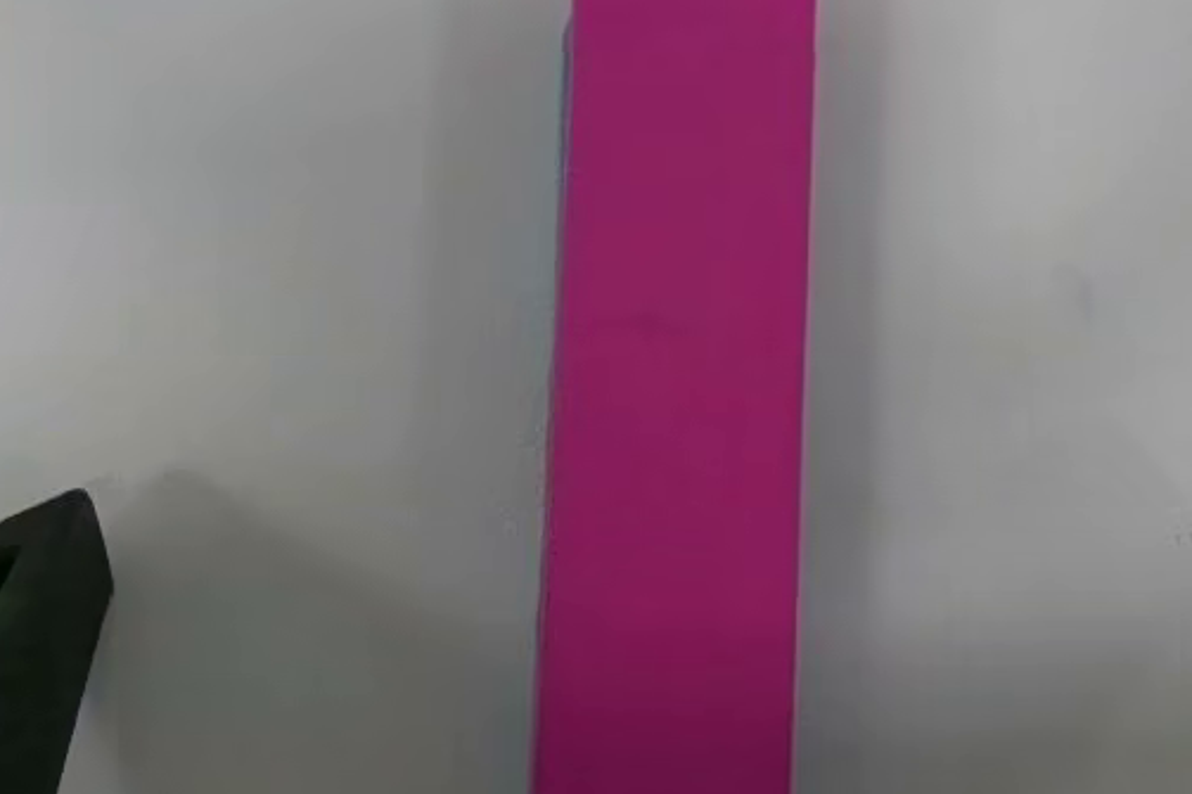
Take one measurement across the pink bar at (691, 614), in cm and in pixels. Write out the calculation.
True size ≈ 2.0 cm
Opposite edges: (540, 608), (793, 619)
Size in pixels = √((793 - 540)² + (619 - 608)²) = 253 px
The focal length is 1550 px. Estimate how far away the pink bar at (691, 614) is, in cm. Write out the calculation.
Depth = focal length · true size / size in pixels = 1550 · 2.0 / 253 = 12.3 cm
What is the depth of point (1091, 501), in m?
0.138
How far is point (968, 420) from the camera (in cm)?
13.9
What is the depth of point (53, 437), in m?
0.134
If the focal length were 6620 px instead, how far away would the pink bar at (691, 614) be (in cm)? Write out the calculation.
Depth = focal length · true size / size in pixels = 6620 · 2.0 / 253 = 52.3 cm
